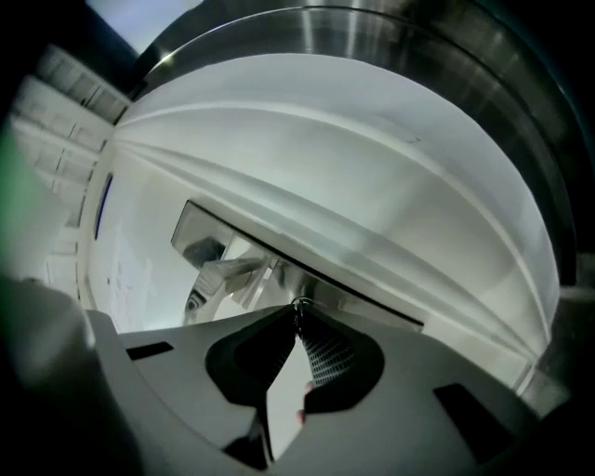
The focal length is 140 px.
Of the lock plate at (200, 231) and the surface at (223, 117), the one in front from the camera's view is the surface at (223, 117).
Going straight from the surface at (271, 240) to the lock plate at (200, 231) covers 91 mm.
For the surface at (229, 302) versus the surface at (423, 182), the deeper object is the surface at (229, 302).
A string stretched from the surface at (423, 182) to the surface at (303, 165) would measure 96 mm.
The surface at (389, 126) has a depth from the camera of 87 mm.
